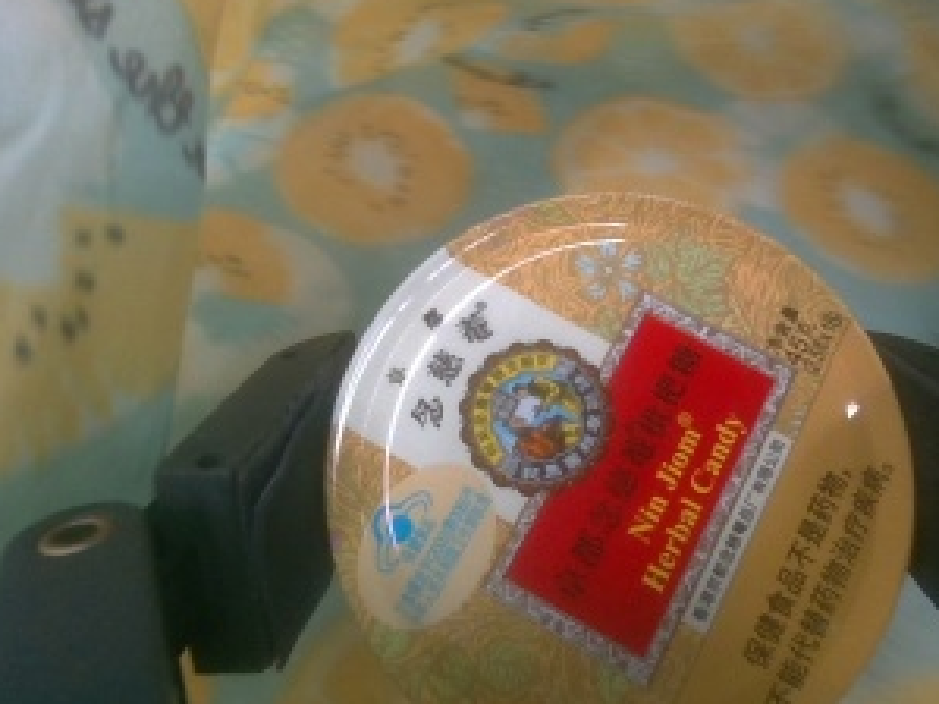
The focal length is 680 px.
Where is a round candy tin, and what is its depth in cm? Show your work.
Position in the image: (623, 463)
Endpoints: (334, 449), (906, 449)
Apparent span = 906 - 334 = 572 px
Physical span ≈ 6.3 cm
Distance from the camera = focal length * physical span / apparent span = 680 * 6.3 / 572 = 7.5 cm
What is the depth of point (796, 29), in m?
0.200
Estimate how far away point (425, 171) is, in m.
0.167
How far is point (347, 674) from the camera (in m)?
0.107
